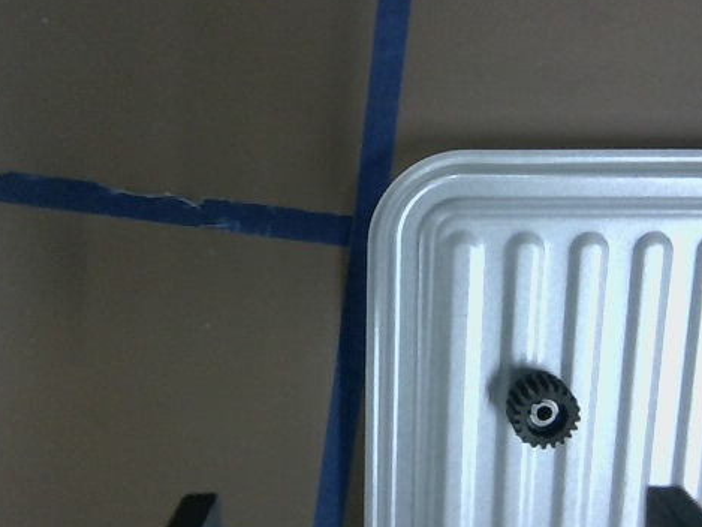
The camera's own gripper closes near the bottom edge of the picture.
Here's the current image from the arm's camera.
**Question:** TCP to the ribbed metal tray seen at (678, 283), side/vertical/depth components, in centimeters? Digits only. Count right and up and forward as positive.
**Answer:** (8.4, 4.1, 6.7)

